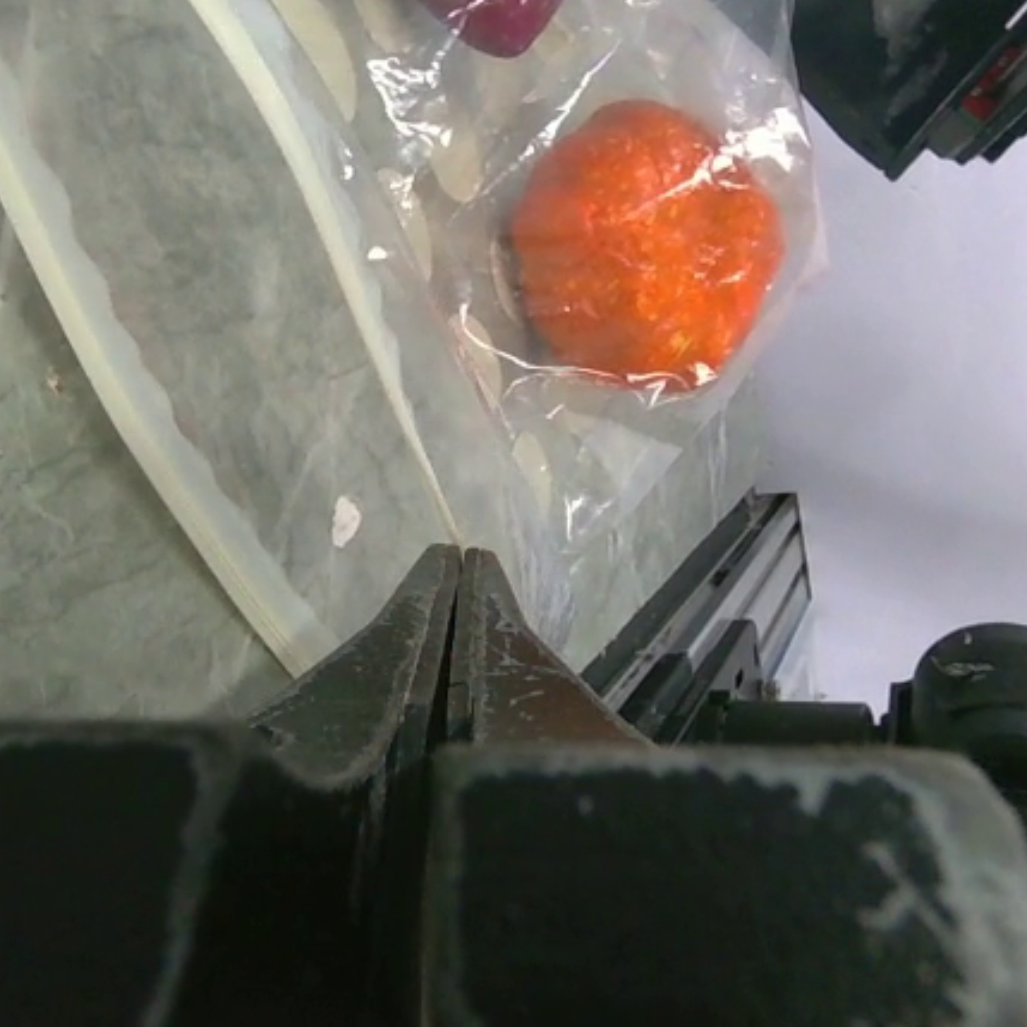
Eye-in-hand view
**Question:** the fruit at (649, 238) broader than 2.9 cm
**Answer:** Yes

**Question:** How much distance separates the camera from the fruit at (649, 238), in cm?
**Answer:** Around 24 cm

